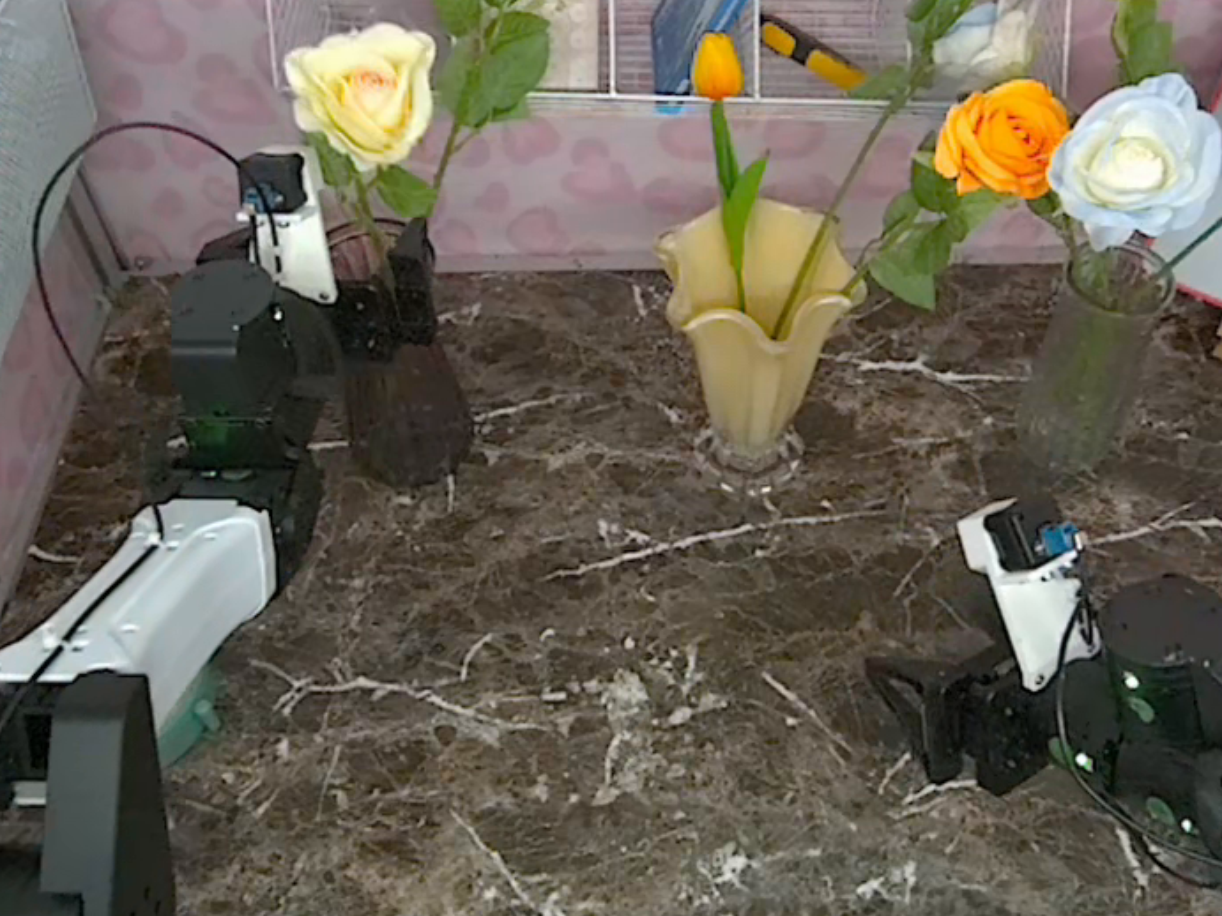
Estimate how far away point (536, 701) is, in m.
0.956
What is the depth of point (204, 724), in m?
0.938
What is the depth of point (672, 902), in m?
0.864
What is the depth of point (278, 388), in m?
0.716
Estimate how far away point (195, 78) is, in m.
1.118
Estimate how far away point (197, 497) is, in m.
0.670
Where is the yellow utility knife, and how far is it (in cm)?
(789, 38), 99.8 cm
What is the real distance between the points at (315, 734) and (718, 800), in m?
0.290
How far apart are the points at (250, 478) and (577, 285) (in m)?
0.566
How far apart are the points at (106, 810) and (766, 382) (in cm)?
57.7
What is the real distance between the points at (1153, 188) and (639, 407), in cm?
54.7
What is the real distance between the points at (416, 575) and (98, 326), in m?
0.458
